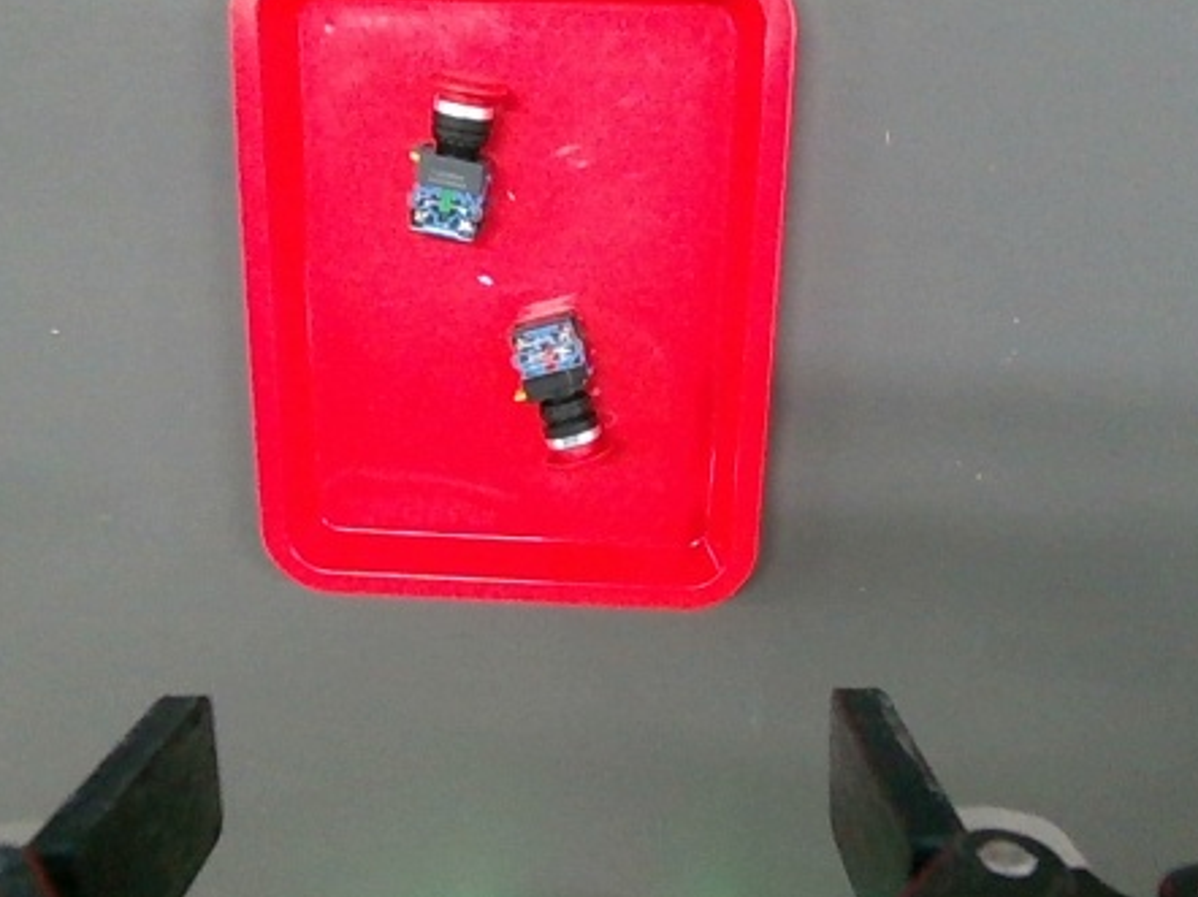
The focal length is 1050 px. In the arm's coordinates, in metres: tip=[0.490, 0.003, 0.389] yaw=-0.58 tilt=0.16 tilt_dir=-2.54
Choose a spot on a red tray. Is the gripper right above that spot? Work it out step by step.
Red tray: at (413, 481)
Spot straight below the gripper: (618, 307)
Gap right in the picture: about -0.114 m
Gap up in the picture: about -0.096 m
Picture right, in the arm's axes = (cos(yaw), sin(yaw)) = (cos(-0.58), sin(-0.58)) = (0.836, -0.548)
Picture up, in the arm's axes = (-sin(yaw), cos(yaw)) = (0.548, 0.836)
Move = gap right * picture right + gap up * picture up = -0.114 * (0.836, -0.548) + (-0.096) * (0.548, 0.836) = (-0.148, -0.018) m
Target = tip + move = (0.490, 0.003) + (-0.148, -0.018) = (0.342, -0.015) m
Distance to move = sqrt((-0.148)^2 + (-0.018)^2) = 0.149 m
Lined up (within 0.02 m)? 0.149 >= 0.02, so no
